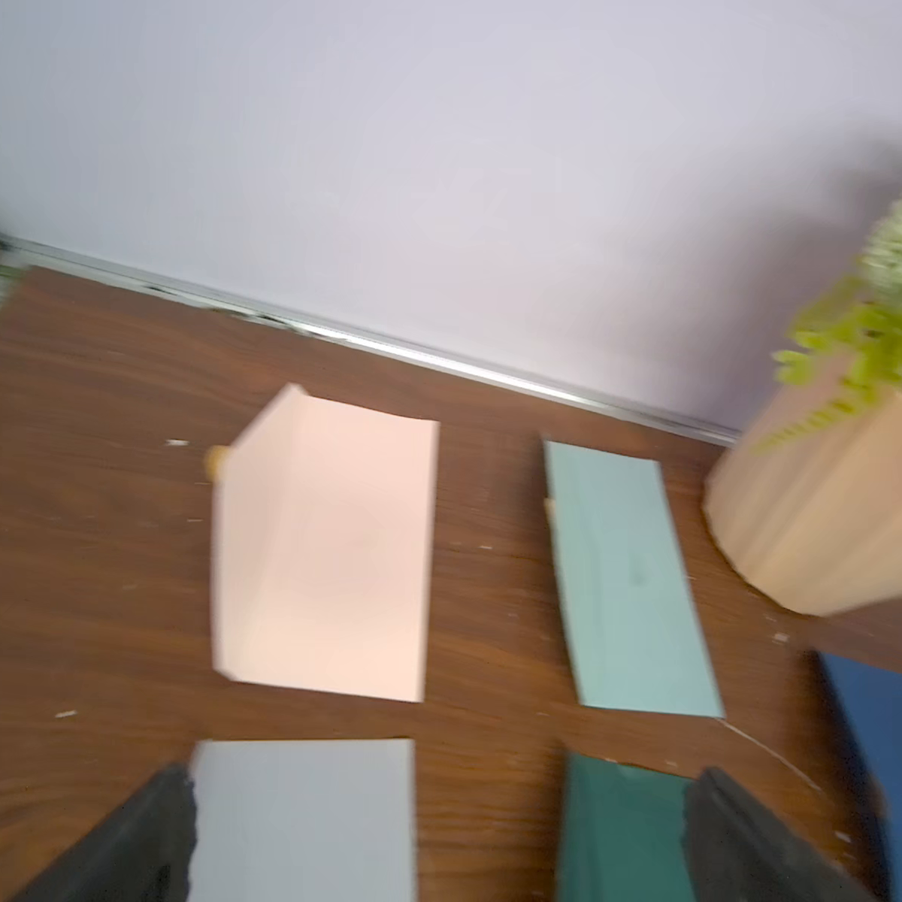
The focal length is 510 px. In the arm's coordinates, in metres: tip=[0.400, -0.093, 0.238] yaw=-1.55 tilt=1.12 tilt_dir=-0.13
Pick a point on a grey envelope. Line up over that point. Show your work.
Grey envelope: at (302, 820)
Going straight down, the gripper lands at: (315, 844)
Error right in the image ≈ -0.009 m
Error up in the image ≈ 0.010 m
Image right, in the arm's axes = (cos(yaw), sin(yaw)) = (cos(-1.55), sin(-1.55)) = (0.021, -1.000)
Image up, in the arm's axes = (-sin(yaw), cos(yaw)) = (1.000, 0.021)
Move = error right × image right + error up × image up = -0.009 × (0.021, -1.000) + 0.010 × (1.000, 0.021) = (0.010, 0.009) m
Target = tip + move = (0.400, -0.093) + (0.010, 0.009) = (0.410, -0.084) m
Length of the move = √(0.010² + 0.009²) = 0.013 m
Lined up already (within 0.02 m)? 0.013 < 0.02, so yes
